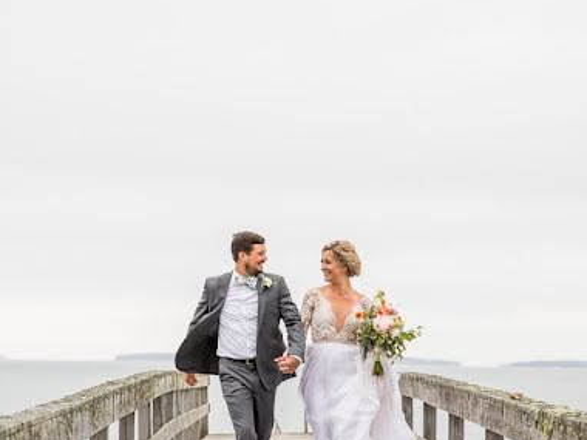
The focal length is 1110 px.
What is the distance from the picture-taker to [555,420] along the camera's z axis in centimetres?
449

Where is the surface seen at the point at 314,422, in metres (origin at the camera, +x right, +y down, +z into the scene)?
(0.14, 1.39, 7.60)

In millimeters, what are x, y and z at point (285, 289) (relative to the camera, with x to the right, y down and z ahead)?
(-58, 473, 7461)

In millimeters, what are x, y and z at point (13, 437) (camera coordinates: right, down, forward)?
(-972, 758, 3829)

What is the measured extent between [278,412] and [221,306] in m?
69.9

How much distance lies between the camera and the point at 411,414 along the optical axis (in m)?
10.1

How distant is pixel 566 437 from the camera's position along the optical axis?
4.31 metres

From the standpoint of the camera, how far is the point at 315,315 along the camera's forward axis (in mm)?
7594

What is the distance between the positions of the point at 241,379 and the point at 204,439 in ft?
24.0

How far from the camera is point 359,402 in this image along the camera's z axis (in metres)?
7.60

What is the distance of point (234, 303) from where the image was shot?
294 inches

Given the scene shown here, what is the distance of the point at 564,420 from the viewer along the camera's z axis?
4.36m

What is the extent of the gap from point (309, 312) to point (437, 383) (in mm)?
1257

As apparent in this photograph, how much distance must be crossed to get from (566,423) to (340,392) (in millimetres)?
3381

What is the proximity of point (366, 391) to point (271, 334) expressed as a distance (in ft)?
2.63

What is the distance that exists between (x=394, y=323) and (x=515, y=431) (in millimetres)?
2197

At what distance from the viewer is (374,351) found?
7.56 m

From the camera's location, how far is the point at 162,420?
9.59 meters
